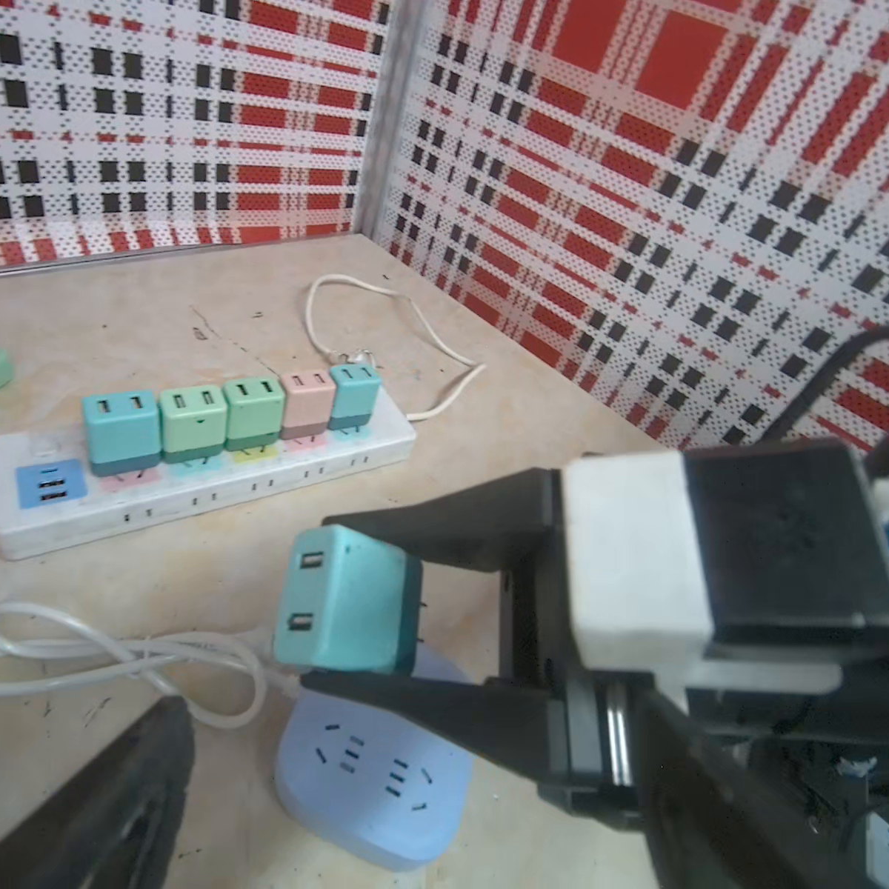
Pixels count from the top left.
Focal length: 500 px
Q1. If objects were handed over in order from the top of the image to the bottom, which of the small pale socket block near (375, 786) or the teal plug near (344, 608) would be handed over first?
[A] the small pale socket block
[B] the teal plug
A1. B

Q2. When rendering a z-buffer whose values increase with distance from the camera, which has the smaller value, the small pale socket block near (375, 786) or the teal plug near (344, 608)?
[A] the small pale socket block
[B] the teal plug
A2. B

